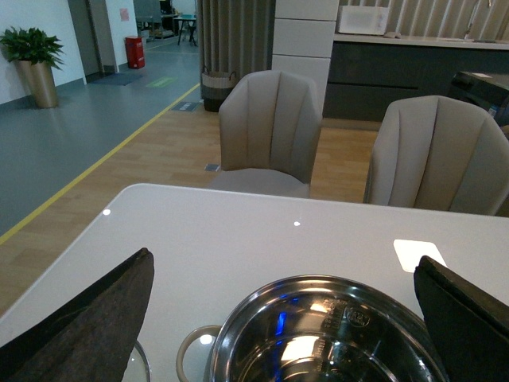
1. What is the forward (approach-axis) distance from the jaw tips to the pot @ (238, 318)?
14.9 centimeters.
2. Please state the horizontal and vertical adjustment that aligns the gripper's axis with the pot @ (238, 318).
2.4 centimeters left and 21.4 centimeters down.
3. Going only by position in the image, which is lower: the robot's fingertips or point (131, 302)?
Point (131, 302).
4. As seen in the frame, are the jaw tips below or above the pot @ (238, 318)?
Above.
